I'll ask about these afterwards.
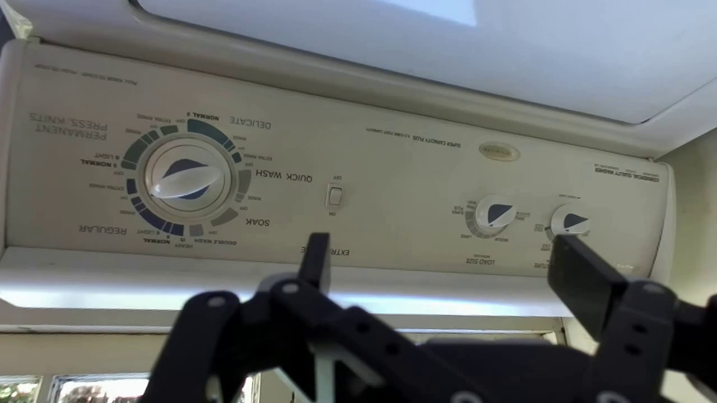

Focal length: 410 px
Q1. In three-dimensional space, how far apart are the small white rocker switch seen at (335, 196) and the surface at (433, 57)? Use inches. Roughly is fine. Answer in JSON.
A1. {"value_in": 6}

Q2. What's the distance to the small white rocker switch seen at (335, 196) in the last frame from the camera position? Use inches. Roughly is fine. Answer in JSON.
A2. {"value_in": 14}

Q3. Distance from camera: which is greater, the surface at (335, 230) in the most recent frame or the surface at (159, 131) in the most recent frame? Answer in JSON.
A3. {"value": "surface at (335, 230) in the most recent frame"}

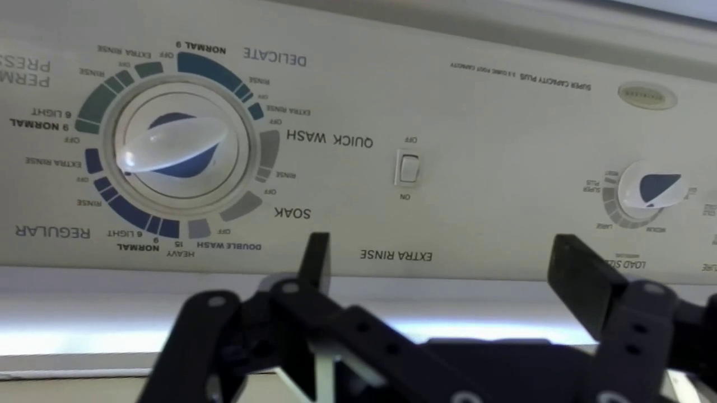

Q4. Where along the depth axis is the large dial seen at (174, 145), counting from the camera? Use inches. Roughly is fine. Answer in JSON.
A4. {"value_in": 7}

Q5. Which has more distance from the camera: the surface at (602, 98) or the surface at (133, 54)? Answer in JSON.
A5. {"value": "surface at (602, 98)"}

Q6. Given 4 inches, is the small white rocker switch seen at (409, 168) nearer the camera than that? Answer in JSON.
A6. {"value": false}

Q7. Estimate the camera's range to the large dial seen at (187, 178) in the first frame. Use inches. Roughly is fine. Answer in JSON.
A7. {"value_in": 12}

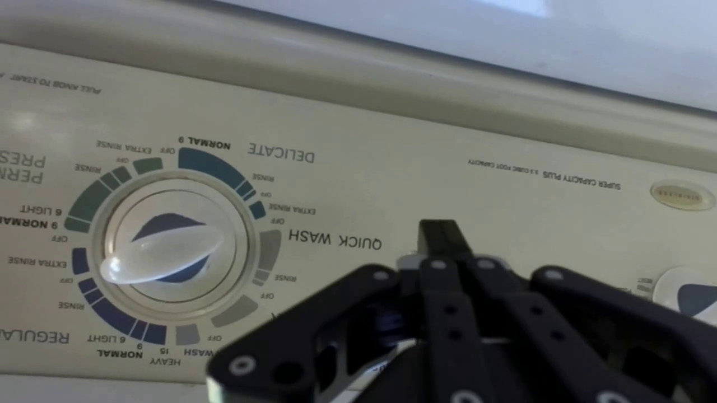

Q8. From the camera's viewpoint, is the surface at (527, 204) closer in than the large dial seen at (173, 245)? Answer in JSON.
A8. {"value": false}

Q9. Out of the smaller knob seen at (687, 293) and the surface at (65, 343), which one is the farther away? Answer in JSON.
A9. {"value": "smaller knob seen at (687, 293)"}

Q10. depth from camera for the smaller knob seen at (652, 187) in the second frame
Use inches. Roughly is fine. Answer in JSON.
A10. {"value_in": 10}

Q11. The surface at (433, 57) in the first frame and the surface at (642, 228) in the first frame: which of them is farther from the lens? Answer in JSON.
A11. {"value": "surface at (642, 228) in the first frame"}

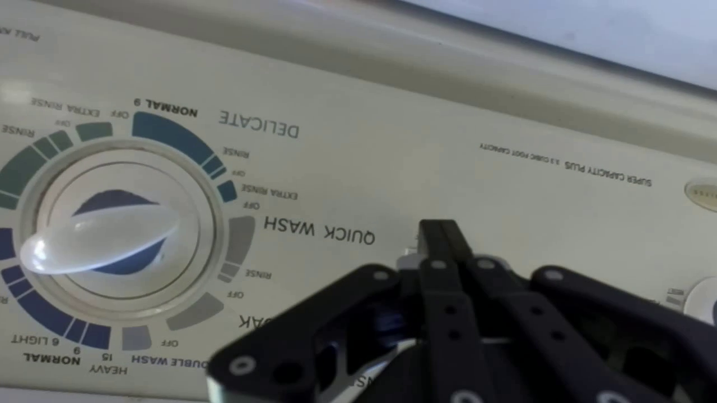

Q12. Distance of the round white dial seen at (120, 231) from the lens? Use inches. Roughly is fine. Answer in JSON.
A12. {"value_in": 5}

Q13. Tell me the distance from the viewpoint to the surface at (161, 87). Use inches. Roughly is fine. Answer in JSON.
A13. {"value_in": 6}

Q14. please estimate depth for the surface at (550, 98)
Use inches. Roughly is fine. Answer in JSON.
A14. {"value_in": 9}

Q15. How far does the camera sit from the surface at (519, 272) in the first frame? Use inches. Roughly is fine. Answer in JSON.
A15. {"value_in": 17}

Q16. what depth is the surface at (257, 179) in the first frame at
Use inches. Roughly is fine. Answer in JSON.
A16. {"value_in": 13}

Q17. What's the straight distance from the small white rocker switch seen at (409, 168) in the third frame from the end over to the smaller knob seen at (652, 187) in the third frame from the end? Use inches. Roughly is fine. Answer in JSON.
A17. {"value_in": 6}

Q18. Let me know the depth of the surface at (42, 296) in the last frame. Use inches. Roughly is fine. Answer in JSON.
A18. {"value_in": 6}

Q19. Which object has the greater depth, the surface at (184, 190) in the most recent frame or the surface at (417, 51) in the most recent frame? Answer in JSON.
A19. {"value": "surface at (417, 51) in the most recent frame"}

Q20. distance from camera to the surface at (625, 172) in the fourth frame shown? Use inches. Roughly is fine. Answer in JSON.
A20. {"value_in": 8}

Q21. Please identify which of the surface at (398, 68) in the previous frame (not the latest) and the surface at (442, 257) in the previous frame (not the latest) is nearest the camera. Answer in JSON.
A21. {"value": "surface at (442, 257) in the previous frame (not the latest)"}

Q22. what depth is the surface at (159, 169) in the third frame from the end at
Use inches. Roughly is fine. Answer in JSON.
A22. {"value_in": 8}

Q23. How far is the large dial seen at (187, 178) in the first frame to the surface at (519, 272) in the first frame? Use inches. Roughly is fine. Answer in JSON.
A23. {"value_in": 13}

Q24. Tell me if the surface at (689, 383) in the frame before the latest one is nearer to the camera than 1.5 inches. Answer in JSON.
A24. {"value": false}

